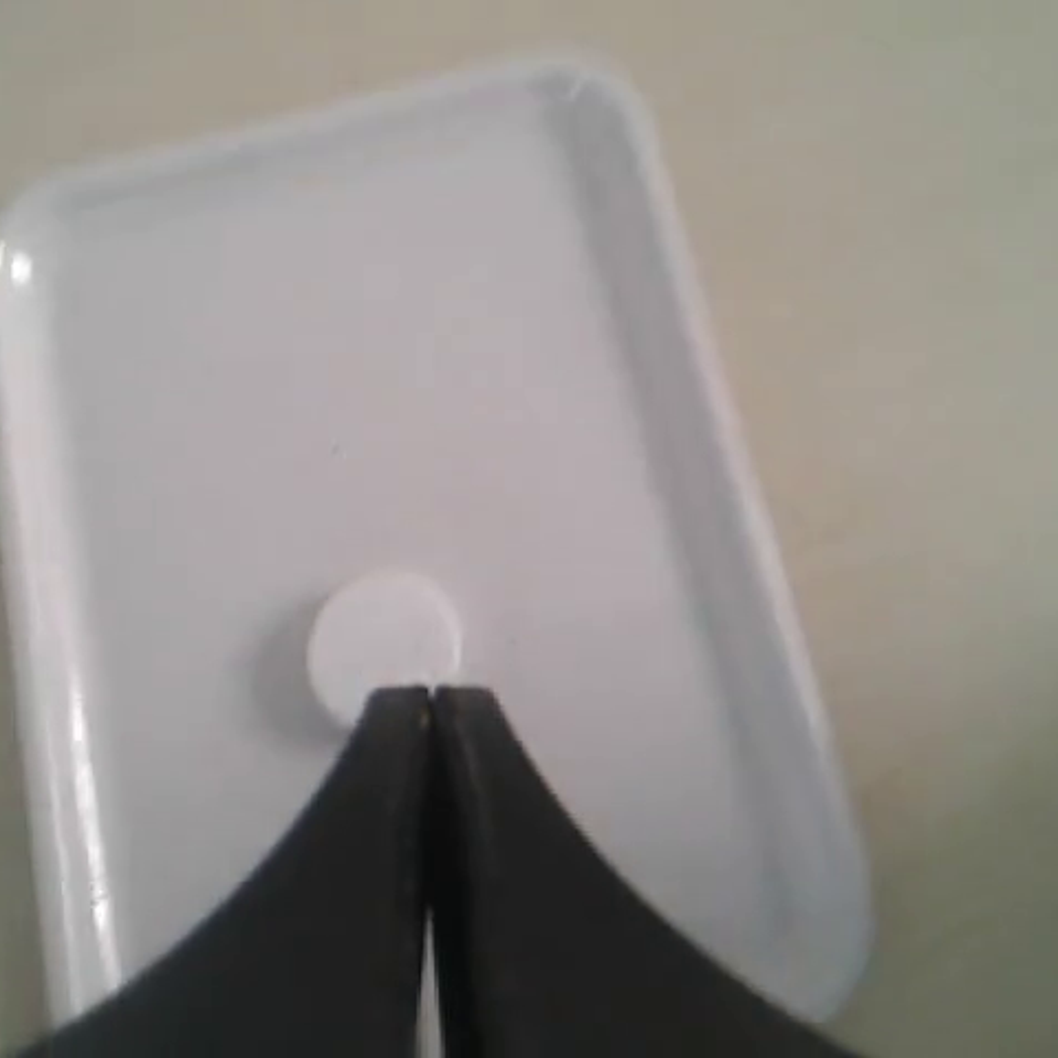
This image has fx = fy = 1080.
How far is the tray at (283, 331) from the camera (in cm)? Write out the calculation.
Physical size: about 20.2 cm
Edges: (8, 616), (771, 530)
Apparent size = sqrt((771 - 8)^2 + (616 - 530)^2) = 768 px
Depth = focal length * physical size / apparent size = 1080 * 20.2 / 768 = 28.4 cm
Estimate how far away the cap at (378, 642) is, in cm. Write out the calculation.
Physical size: about 4.2 cm
Edges: (308, 671), (454, 611)
Apparent size = sqrt((454 - 308)^2 + (671 - 611)^2) = 158 px
Depth = focal length * physical size / apparent size = 1080 * 4.2 / 158 = 28.7 cm
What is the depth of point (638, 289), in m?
0.30
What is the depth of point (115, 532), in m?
0.30
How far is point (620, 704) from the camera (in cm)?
28.3
